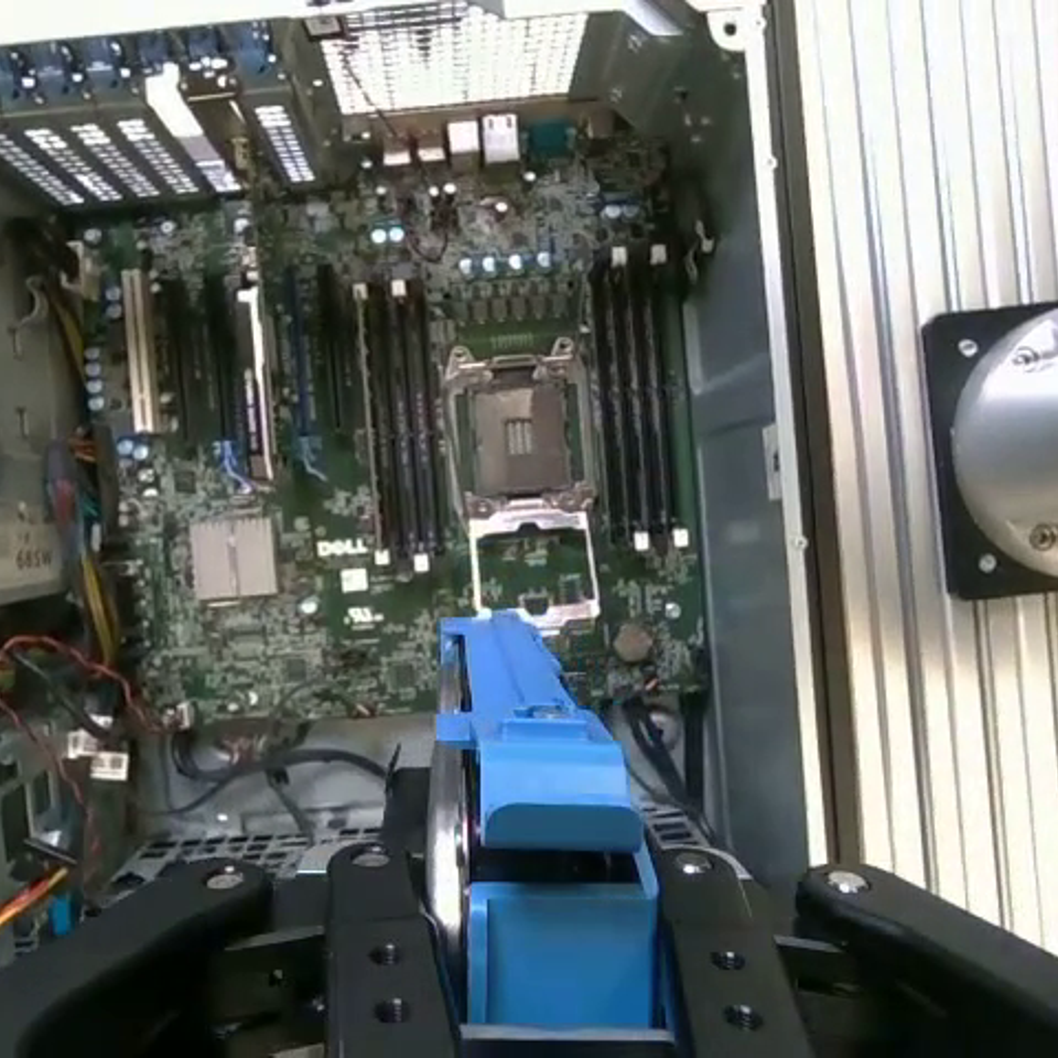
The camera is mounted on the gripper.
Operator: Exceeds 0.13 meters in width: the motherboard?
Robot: yes
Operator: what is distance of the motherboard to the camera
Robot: roughly 0.469 meters
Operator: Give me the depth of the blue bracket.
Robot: roughly 0.104 meters
